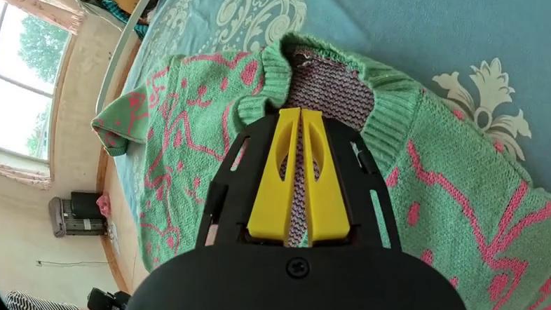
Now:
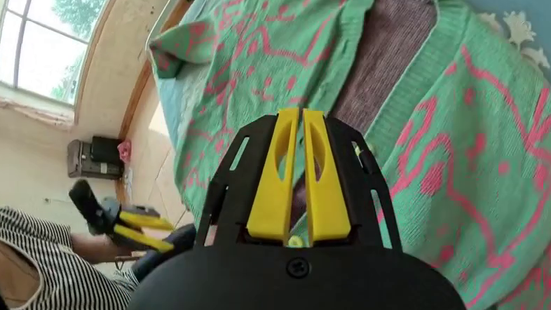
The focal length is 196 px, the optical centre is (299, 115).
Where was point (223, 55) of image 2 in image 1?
[154, 144]
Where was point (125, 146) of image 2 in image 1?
[104, 200]
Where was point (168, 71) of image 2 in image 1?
[117, 148]
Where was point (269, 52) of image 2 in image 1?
[192, 146]
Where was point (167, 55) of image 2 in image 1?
[111, 134]
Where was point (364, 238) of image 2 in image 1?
on the gripper
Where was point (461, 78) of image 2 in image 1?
[407, 191]
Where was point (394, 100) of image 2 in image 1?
hidden
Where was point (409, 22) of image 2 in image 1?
[339, 108]
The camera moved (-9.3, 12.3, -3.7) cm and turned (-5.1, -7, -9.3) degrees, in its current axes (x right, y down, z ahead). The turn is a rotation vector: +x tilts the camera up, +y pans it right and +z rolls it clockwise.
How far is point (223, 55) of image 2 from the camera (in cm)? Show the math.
Same point in image 1: (154, 144)
Lens distortion: too large to triangulate
Depth by eye ≈ 43.5 cm
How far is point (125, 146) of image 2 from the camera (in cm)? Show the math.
Same point in image 1: (104, 200)
Lens distortion: too large to triangulate
Depth by eye ≈ 259.8 cm
